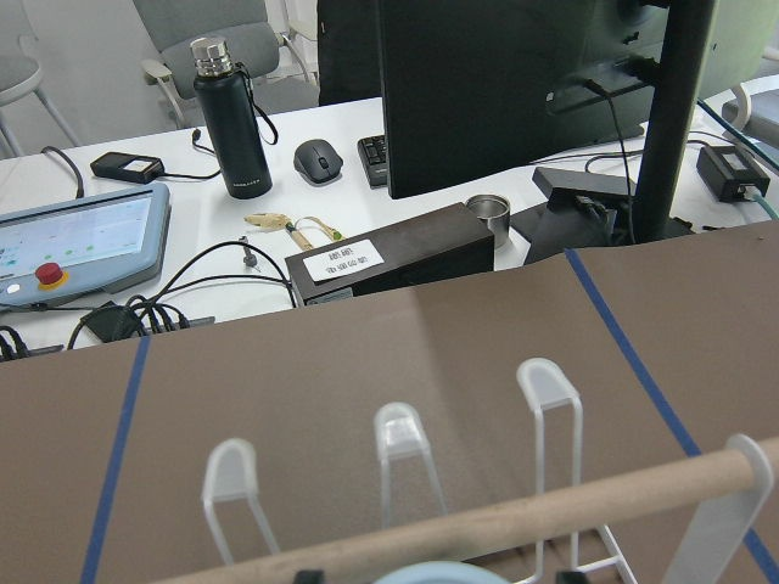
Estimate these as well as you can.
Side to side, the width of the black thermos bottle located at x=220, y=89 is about seven centimetres.
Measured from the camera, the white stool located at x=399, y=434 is twenty-two centimetres away.
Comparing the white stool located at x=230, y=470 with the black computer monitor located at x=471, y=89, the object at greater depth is the black computer monitor.
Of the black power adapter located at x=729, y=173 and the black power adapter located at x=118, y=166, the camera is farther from the black power adapter located at x=118, y=166.
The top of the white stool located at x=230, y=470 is sixteen centimetres above the table.
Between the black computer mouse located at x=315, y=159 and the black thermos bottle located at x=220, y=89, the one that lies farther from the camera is the black computer mouse.
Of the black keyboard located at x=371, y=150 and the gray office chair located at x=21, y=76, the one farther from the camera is the gray office chair.
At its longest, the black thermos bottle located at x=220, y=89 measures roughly twenty-three centimetres.
